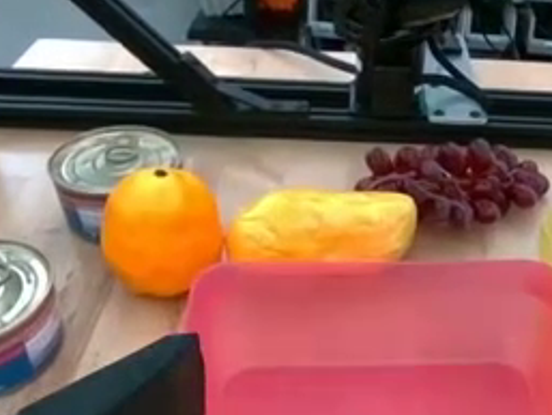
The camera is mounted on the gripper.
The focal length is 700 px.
1. Which is nearer in depth, the spot at pixel column 280, row 360 or the spot at pixel column 344, row 162?
A) the spot at pixel column 344, row 162
B) the spot at pixel column 280, row 360
B
2. Which of the spot at pixel column 172, row 93 and the spot at pixel column 41, row 265 is at the front, depth-wise?
A) the spot at pixel column 41, row 265
B) the spot at pixel column 172, row 93
A
3. i need the depth for the spot at pixel column 52, row 123
A) 50.1 inches
B) 24.4 inches
B
4. From this vantage point, how far off is the spot at pixel column 78, row 299?
A) 37.5 inches
B) 3.9 inches
C) 17.6 inches
D) 8.3 inches
C
5. What depth would a depth sensor at the camera report for the spot at pixel column 24, row 248?
A) 39.0 inches
B) 16.6 inches
C) 59.7 inches
D) 25.4 inches
B
6. Distance from the spot at pixel column 172, row 93 to the spot at pixel column 24, row 248?
A) 15.2 inches
B) 23.7 inches
C) 9.7 inches
C
7. What's the spatial distance between the spot at pixel column 52, row 123 and the spot at pixel column 344, row 162?
A) 3.0 inches
B) 9.8 inches
C) 5.4 inches
D) 17.6 inches
B
